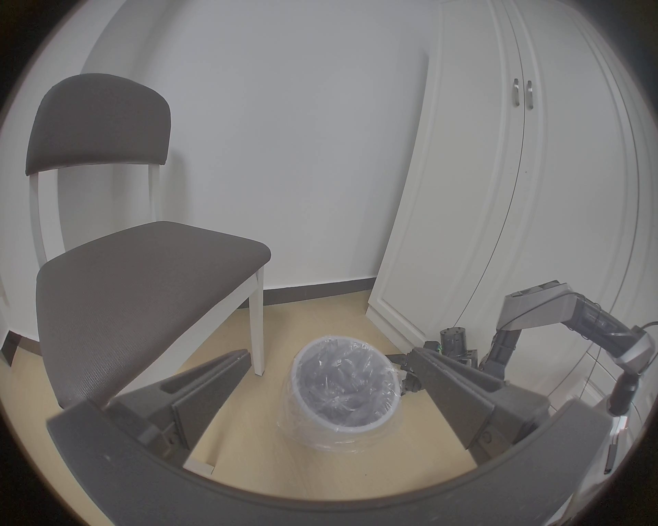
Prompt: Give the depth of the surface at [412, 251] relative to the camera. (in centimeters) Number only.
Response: 63.0

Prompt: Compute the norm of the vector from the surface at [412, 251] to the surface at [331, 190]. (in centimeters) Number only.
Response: 41.6

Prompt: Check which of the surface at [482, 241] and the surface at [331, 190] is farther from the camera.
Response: surface at [331, 190]

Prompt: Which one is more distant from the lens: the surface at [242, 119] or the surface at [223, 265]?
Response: surface at [242, 119]

